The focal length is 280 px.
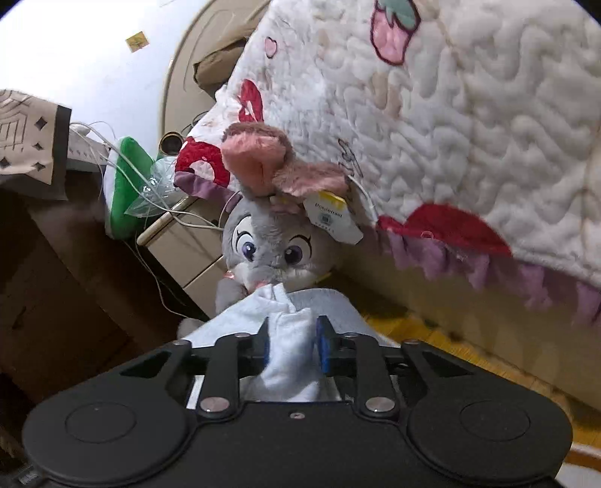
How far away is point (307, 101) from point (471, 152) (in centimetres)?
22.7

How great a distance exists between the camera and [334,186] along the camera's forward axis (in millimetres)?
318

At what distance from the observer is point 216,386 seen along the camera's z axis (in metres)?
0.064

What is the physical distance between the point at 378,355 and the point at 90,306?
18.55 inches

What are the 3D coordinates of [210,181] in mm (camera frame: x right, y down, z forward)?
(-194, -176, 585)

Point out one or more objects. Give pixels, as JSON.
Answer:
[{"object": "pale garment", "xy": [297, 330]}]

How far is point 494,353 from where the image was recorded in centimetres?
30.8

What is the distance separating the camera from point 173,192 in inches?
22.69

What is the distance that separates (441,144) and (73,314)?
55.3cm

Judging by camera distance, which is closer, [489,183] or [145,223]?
[489,183]

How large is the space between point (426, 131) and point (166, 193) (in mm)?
557

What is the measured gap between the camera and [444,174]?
7.96 inches

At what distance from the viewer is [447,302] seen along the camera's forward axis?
347 mm

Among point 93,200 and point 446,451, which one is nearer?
point 446,451

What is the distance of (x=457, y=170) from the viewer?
187mm

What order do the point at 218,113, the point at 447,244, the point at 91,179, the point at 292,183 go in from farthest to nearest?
the point at 218,113 > the point at 91,179 > the point at 292,183 > the point at 447,244

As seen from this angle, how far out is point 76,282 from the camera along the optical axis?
1.153 feet

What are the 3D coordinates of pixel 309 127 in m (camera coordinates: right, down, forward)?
(0.017, -0.178, 0.343)
